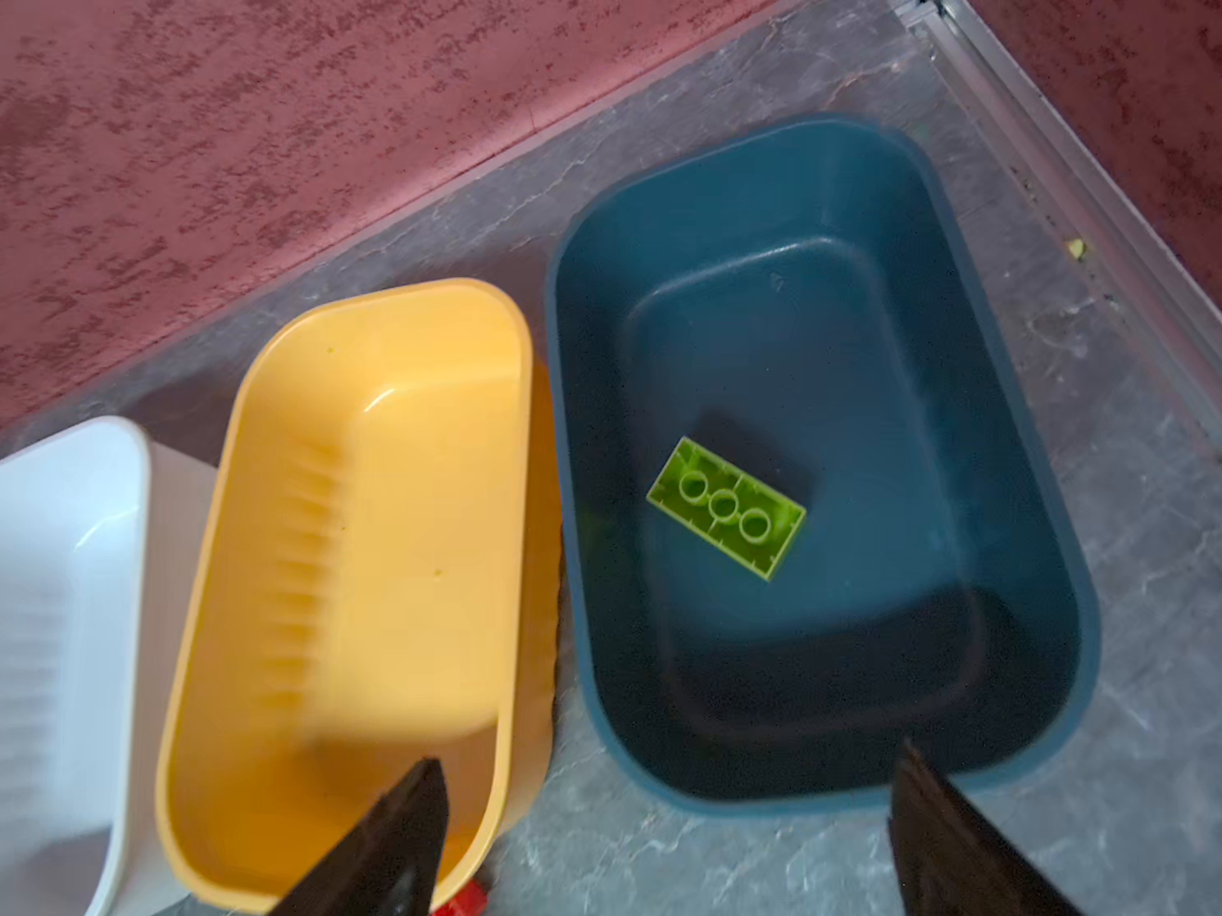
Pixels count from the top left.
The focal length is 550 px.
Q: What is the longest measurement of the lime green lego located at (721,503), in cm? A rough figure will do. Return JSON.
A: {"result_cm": 6}
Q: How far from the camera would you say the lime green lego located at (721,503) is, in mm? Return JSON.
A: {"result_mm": 246}
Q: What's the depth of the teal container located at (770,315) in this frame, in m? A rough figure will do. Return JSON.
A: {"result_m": 0.28}
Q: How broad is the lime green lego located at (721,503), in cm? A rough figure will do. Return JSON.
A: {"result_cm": 3}
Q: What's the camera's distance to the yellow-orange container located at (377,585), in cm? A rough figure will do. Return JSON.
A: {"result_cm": 30}
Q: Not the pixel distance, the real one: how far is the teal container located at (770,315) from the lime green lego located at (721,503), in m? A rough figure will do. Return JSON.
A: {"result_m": 0.10}
